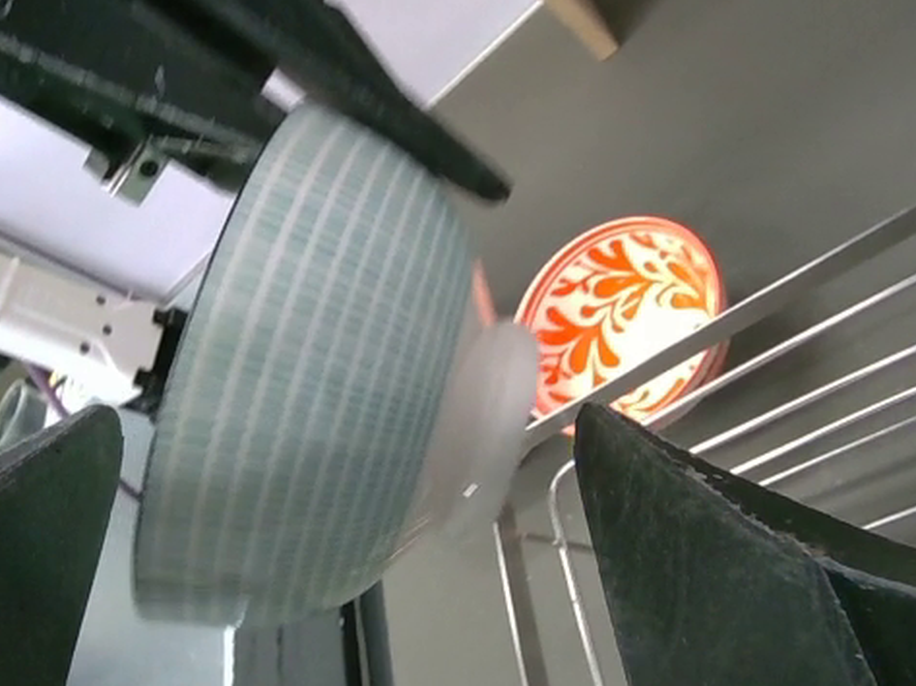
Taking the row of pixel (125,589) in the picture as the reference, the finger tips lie above it.
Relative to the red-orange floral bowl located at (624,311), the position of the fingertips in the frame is lower.
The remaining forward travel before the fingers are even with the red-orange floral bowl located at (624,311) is 186 mm.
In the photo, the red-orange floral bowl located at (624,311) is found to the right of the gripper.
